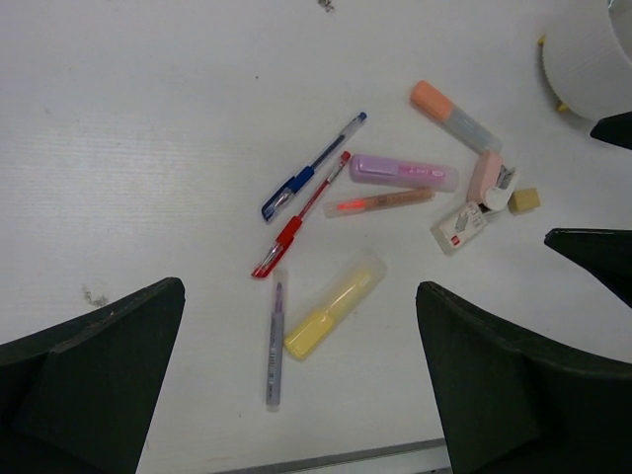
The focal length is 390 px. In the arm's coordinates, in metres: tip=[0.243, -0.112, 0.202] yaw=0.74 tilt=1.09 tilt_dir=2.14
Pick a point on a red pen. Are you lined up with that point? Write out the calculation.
Red pen: at (283, 241)
Going straight down, the gripper lands at: (237, 301)
Error right in the picture ≈ 0.037 m
Error up in the picture ≈ 0.053 m
Picture right, in the arm's axes = (cos(yaw), sin(yaw)) = (cos(0.74), sin(0.74)) = (0.738, 0.674)
Picture up, in the arm's axes = (-sin(yaw), cos(yaw)) = (-0.674, 0.738)
Move = error right × picture right + error up × picture up = 0.037 × (0.738, 0.674) + 0.053 × (-0.674, 0.738) = (-0.008, 0.064) m
Target = tip + move = (0.243, -0.112) + (-0.008, 0.064) = (0.235, -0.048) m
Distance to move = √((-0.008)² + 0.064²) = 0.064 m
Lined up (within 0.02 m)? 0.064 ≥ 0.02, so no
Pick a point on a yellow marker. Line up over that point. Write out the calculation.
Yellow marker: at (358, 281)
Going straight down, the gripper lands at: (237, 301)
Error right in the picture ≈ 0.110 m
Error up in the picture ≈ 0.019 m
Picture right, in the arm's axes = (cos(yaw), sin(yaw)) = (cos(0.74), sin(0.74)) = (0.738, 0.674)
Picture up, in the arm's axes = (-sin(yaw), cos(yaw)) = (-0.674, 0.738)
Move = error right × picture right + error up × picture up = 0.110 × (0.738, 0.674) + 0.019 × (-0.674, 0.738) = (0.068, 0.088) m
Target = tip + move = (0.243, -0.112) + (0.068, 0.088) = (0.311, -0.024) m
Distance to move = √(0.068² + 0.088²) = 0.111 m
Lined up before moving (within 0.02 m)? 0.111 ≥ 0.02, so no
